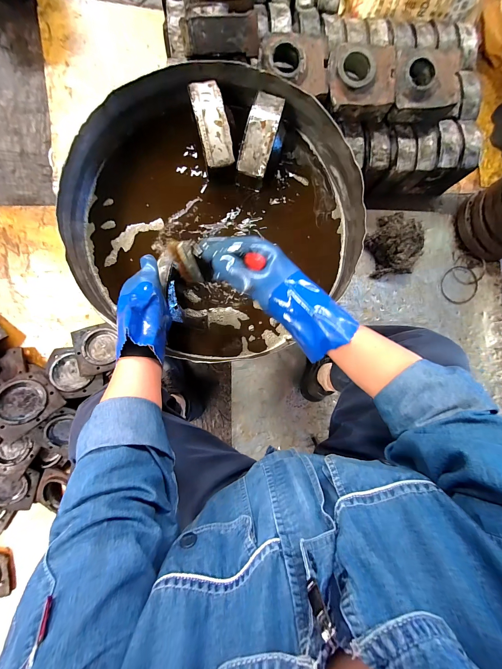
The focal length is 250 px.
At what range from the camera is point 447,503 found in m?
0.212

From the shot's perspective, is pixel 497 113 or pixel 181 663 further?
pixel 497 113

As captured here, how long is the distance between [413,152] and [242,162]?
55.3 cm

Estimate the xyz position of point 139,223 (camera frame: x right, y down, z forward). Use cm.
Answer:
(-23.2, -23.1, 53.1)

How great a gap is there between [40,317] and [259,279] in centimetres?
80.7

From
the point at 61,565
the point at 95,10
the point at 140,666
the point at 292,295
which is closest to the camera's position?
the point at 140,666

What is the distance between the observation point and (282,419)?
0.833m

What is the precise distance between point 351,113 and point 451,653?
3.128 feet

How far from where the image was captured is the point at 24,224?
783 mm

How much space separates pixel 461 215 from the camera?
803 millimetres

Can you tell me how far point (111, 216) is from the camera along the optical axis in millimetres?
525

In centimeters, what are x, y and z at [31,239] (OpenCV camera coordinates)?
(-67.7, -29.2, 78.7)

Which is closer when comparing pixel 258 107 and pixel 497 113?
pixel 258 107

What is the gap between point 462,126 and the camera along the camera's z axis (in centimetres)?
73.7

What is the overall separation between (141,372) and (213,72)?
1.891ft

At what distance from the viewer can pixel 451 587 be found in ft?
0.545

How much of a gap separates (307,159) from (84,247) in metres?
0.509

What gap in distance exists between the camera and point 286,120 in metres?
0.564

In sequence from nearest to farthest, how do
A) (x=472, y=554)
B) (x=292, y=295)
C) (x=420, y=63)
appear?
(x=472, y=554)
(x=292, y=295)
(x=420, y=63)

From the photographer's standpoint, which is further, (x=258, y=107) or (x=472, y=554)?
(x=258, y=107)

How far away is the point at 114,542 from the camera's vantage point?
21.5cm

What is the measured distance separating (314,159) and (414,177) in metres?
0.412

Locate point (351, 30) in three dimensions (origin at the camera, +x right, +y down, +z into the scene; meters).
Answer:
(0.292, -0.884, 0.742)
